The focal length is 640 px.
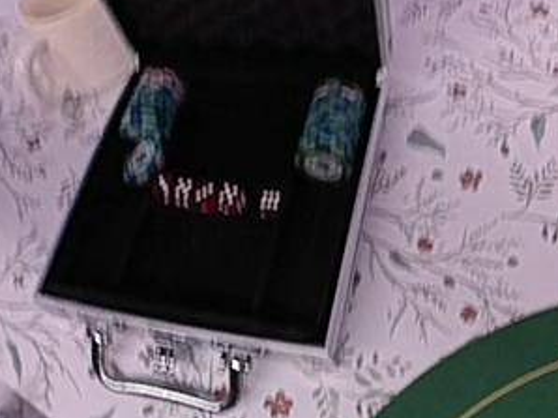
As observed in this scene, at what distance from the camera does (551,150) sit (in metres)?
0.429

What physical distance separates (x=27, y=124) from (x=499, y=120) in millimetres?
396

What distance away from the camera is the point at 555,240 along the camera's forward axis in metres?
0.392

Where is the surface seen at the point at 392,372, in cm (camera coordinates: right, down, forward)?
(6.6, 9.8, 37.0)

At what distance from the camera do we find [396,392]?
36.3 cm

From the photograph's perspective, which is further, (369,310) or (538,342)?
(369,310)

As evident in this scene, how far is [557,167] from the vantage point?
421mm

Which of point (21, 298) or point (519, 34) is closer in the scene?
point (21, 298)

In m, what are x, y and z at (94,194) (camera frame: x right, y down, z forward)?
(-0.133, -0.011, 0.451)

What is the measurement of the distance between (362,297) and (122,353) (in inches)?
6.39

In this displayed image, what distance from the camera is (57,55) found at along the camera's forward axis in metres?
0.495

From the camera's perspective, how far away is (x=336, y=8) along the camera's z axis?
0.408m

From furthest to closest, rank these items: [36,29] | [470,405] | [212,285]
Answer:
[36,29]
[212,285]
[470,405]

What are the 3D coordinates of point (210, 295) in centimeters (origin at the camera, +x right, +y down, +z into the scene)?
(-4.5, 5.5, 41.2)

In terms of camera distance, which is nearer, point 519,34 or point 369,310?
point 369,310

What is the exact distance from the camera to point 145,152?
46.5 cm

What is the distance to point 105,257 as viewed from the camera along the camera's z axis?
0.434 meters

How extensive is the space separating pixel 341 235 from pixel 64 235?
0.625 ft

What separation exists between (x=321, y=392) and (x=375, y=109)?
19.3 centimetres

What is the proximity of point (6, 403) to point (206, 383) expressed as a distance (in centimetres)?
14.9

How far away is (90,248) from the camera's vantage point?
43.5 cm

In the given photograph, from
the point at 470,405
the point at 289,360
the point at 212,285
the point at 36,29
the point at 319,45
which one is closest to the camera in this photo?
the point at 470,405

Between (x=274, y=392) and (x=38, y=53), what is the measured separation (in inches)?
12.64
